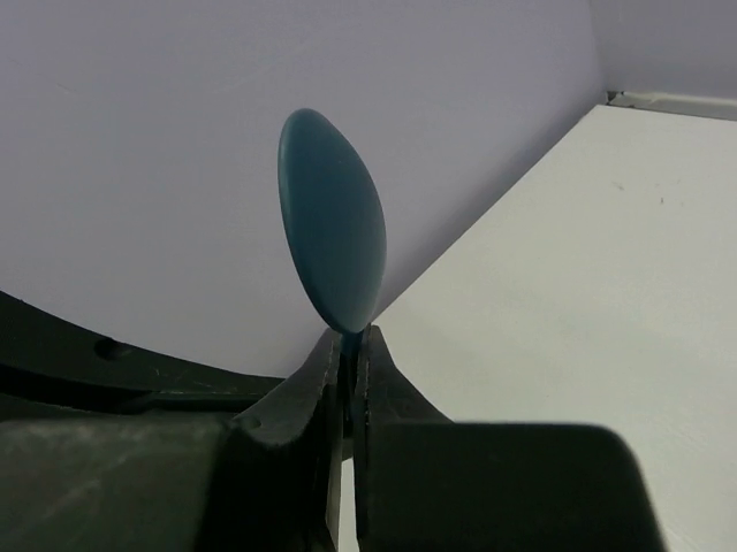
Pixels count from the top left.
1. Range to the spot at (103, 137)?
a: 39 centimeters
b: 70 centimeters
a
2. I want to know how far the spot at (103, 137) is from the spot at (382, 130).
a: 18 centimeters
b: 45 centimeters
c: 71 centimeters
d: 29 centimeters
d
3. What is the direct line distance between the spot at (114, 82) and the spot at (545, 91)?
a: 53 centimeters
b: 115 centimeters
a
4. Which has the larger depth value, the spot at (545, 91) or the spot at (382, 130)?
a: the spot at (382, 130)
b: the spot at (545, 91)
b
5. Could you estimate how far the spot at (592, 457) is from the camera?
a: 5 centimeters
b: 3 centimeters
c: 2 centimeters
b
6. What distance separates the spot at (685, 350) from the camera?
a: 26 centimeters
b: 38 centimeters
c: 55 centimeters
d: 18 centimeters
b
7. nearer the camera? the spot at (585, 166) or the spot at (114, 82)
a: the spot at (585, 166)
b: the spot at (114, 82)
b
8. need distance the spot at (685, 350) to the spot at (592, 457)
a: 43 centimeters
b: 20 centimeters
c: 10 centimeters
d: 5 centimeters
a
